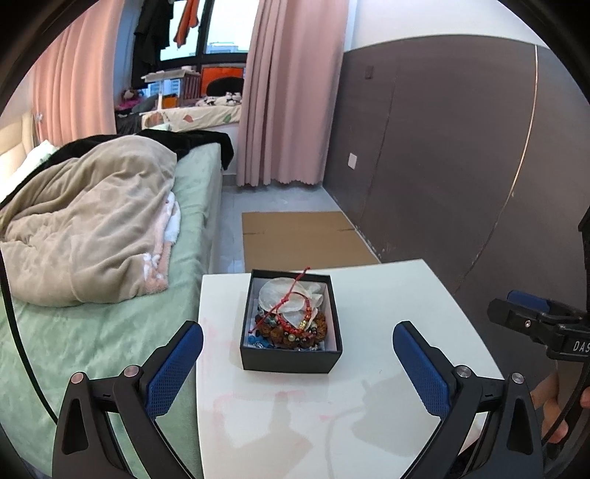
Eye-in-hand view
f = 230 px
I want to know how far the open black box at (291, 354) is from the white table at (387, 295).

around 0.219 m

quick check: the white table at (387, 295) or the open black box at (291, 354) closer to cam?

the open black box

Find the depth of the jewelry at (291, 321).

around 0.259 m

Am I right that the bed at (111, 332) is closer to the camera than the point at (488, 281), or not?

yep

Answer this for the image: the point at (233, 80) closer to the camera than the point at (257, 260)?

nope

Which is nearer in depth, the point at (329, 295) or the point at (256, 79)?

the point at (329, 295)

